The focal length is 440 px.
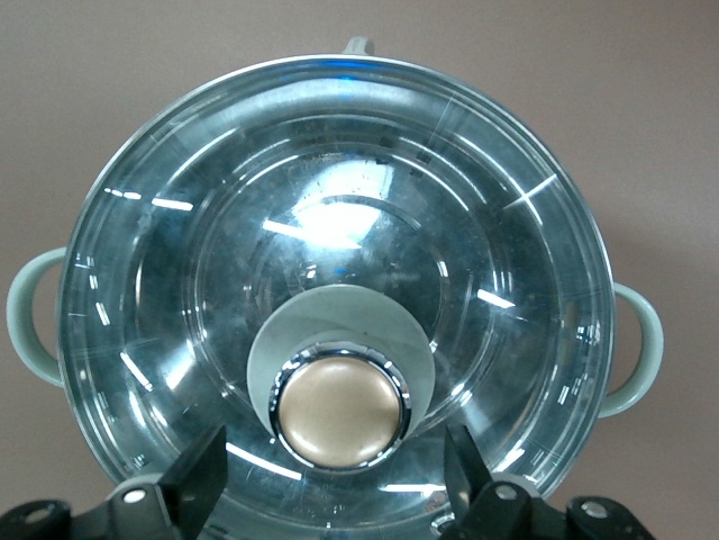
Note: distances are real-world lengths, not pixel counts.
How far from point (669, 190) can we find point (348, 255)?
25.0 cm

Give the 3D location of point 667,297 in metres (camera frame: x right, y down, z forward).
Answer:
(0.233, 0.017, 0.329)

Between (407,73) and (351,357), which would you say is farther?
(407,73)

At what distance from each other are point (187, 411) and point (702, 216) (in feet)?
1.227

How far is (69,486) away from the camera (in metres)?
0.347

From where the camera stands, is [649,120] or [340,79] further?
[649,120]

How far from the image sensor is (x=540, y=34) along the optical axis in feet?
0.978

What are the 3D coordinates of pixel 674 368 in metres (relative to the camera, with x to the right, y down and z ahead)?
(0.245, 0.073, 0.339)

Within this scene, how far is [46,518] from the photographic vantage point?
9.8 centimetres

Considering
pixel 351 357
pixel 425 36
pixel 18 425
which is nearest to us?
pixel 351 357

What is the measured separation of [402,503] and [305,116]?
0.644 ft

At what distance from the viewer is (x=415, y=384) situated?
157mm

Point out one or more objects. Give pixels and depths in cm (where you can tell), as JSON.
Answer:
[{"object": "lid", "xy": [338, 203]}, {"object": "grey side handle", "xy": [653, 347], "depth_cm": 21.3}, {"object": "tan knob", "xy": [339, 411], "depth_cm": 13.6}]

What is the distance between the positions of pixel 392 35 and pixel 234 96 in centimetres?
16.5

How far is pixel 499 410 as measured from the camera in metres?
0.221

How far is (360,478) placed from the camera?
0.230 metres

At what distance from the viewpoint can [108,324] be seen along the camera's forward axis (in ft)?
0.648

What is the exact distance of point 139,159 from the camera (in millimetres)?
180
